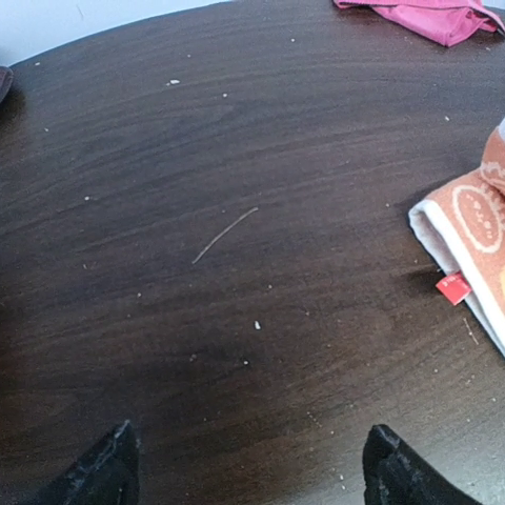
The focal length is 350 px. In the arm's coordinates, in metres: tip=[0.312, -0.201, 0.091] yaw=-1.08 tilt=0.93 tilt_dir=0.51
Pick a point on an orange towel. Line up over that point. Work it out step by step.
Orange towel: at (496, 225)
Going straight down, the gripper lands at: (253, 444)
Error right in the image ≈ 0.169 m
Error up in the image ≈ 0.124 m
Image right, in the arm's axes = (cos(yaw), sin(yaw)) = (cos(-1.08), sin(-1.08)) = (0.471, -0.882)
Image up, in the arm's axes = (-sin(yaw), cos(yaw)) = (0.882, 0.471)
Move = error right × image right + error up × image up = 0.169 × (0.471, -0.882) + 0.124 × (0.882, 0.471) = (0.189, -0.091) m
New position = tip + move = (0.312, -0.201) + (0.189, -0.091) = (0.501, -0.292) m
Length of the move = √(0.189² + (-0.091)²) = 0.210 m
Lined up to begin with (within 0.02 m)? 0.210 ≥ 0.02, so no
